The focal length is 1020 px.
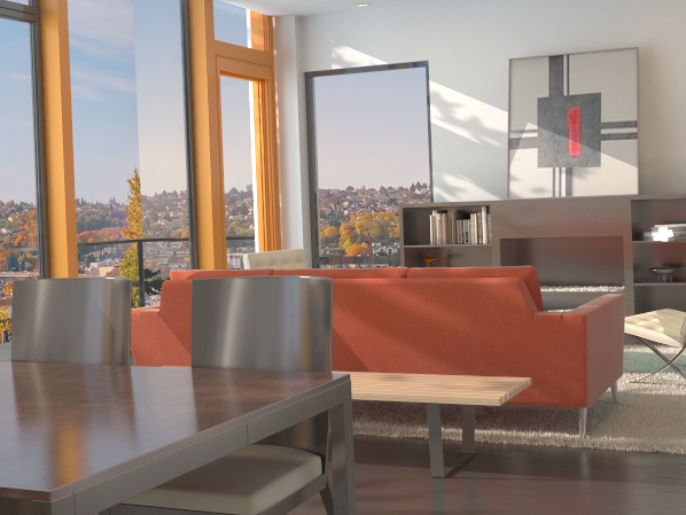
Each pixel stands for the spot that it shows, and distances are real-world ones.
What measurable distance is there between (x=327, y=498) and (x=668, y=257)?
264 inches

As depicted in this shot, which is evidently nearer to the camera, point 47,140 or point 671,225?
point 47,140

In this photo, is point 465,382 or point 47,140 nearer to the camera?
point 465,382

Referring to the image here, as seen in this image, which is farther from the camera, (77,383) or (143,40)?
(143,40)

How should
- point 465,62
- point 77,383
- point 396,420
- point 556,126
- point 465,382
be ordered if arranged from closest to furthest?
point 77,383 → point 465,382 → point 396,420 → point 556,126 → point 465,62

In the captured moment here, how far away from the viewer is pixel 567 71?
920 cm

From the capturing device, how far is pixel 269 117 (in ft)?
34.3

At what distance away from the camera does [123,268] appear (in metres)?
8.62

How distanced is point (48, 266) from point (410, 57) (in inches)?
165

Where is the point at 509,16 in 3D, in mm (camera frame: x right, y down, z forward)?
(1595, -2304, 9567)

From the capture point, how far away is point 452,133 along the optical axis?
990cm

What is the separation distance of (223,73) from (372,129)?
63.9 inches

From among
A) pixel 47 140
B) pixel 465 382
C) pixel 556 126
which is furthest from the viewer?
pixel 556 126

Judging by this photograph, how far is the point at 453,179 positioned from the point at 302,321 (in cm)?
704

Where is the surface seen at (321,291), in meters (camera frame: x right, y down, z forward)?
(-0.06, 0.10, 2.98)

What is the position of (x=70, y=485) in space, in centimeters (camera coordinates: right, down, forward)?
(-47, 39, 181)

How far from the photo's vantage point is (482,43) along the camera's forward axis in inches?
382

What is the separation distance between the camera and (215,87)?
953 cm

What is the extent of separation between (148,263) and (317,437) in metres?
6.21

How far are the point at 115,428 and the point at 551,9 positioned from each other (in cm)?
802

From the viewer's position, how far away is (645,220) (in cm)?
899

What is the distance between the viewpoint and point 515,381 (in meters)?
4.55

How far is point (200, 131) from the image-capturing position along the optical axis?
31.1ft
